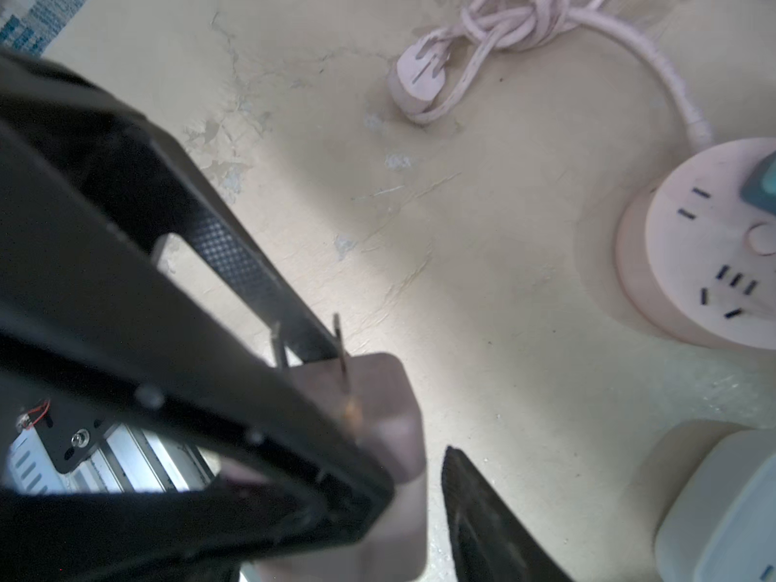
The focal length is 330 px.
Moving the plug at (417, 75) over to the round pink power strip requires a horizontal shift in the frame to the right.
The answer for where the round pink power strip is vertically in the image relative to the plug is down.
